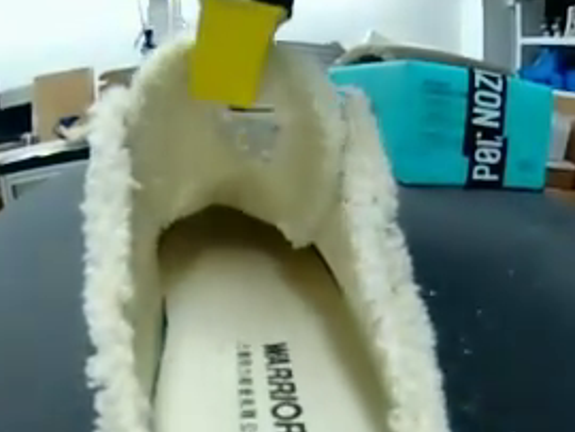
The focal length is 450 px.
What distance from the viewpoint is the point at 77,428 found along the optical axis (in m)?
0.13

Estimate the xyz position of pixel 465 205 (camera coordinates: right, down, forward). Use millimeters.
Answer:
(184, -17, 442)

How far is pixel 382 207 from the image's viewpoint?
114 millimetres

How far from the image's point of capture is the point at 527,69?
122.38 inches

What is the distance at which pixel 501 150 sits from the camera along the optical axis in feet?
1.68

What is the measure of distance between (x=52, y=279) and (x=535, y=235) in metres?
0.39

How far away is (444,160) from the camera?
1.653 feet

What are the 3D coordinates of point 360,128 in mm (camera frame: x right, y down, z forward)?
(21, -26, 127)

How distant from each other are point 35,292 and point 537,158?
22.82 inches

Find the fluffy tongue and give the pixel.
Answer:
(248, 175)

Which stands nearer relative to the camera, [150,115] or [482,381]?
[150,115]

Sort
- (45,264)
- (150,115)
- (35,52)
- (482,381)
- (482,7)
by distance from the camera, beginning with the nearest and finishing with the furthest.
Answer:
(150,115)
(482,381)
(45,264)
(35,52)
(482,7)

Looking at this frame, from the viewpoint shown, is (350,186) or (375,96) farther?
(375,96)

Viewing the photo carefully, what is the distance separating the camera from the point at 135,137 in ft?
0.42

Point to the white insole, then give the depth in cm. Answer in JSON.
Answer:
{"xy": [254, 409], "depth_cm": 10.9}

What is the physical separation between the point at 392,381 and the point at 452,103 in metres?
0.46

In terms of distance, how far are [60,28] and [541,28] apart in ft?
12.66

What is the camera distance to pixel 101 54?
9.299ft

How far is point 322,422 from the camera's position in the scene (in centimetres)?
10.4
